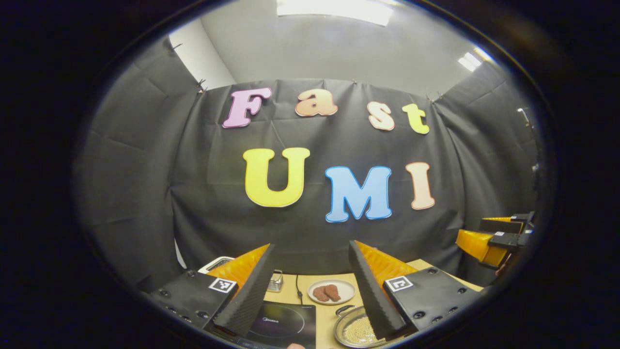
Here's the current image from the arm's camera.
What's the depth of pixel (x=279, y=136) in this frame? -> 31.0 inches
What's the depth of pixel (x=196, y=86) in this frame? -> 35.1 inches
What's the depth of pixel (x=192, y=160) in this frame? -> 27.5 inches
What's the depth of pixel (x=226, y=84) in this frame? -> 83.0 inches
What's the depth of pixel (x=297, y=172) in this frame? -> 29.4 inches
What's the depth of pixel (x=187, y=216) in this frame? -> 25.9 inches
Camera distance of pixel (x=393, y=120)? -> 32.3 inches
